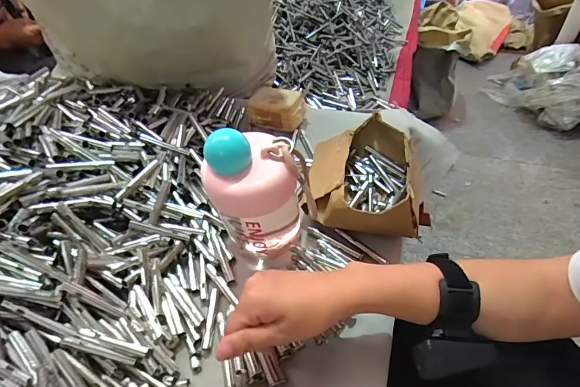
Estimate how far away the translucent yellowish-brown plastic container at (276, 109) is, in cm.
58.3
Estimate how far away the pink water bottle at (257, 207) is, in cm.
40.2
